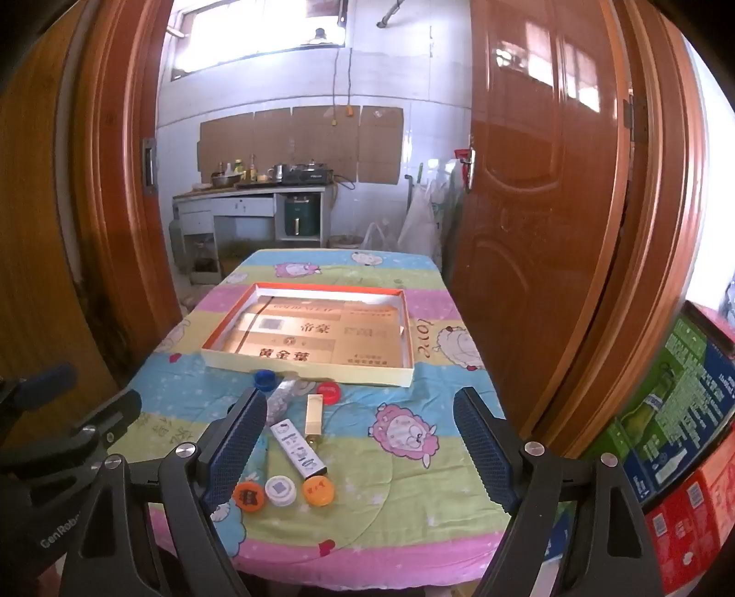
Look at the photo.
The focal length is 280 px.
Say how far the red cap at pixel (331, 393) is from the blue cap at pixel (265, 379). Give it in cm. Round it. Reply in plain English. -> About 9 centimetres, straight-line.
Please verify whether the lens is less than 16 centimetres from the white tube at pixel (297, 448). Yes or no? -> no
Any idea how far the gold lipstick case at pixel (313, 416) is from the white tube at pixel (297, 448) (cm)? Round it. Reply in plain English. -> About 4 centimetres.
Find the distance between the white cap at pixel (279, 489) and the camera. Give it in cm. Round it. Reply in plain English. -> The white cap at pixel (279, 489) sits about 22 centimetres away.
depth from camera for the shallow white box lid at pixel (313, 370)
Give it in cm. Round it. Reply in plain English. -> Maybe 36 centimetres.
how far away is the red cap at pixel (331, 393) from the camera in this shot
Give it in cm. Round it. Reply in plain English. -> Looks like 34 centimetres.
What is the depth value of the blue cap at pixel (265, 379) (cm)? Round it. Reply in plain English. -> Approximately 35 centimetres.
